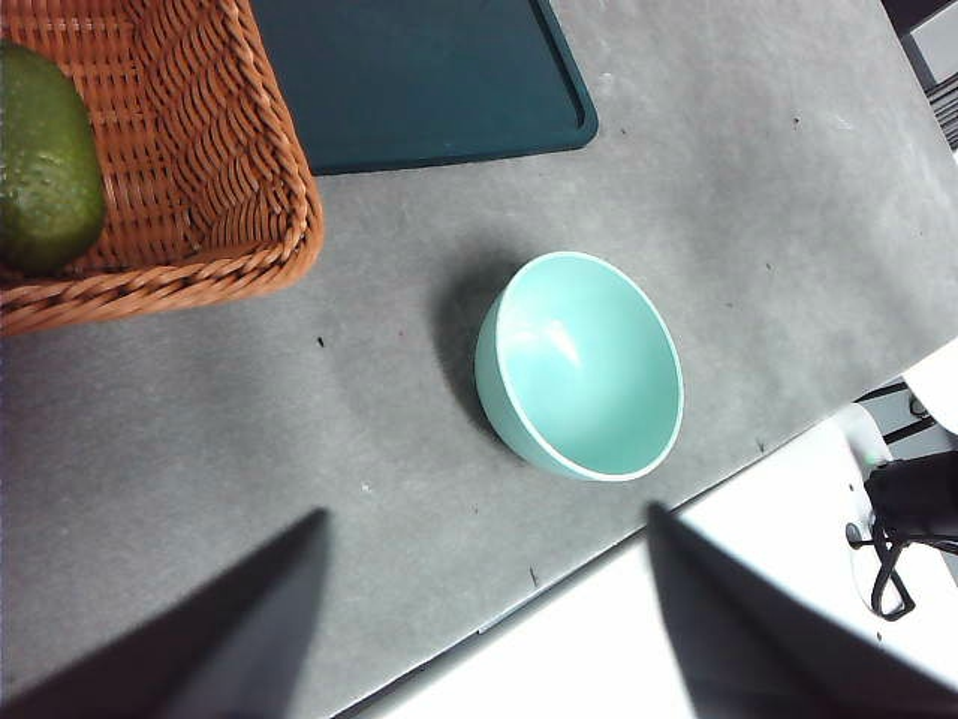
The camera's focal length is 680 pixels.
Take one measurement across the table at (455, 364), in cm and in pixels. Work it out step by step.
Real size ≈ 24.2 cm
Endpoints: (341, 177), (579, 566)
Size in the image = √((579 - 341)² + (566 - 177)²) = 456 px
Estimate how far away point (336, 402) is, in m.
0.32
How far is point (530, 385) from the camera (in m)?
0.38
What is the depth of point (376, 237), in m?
0.36
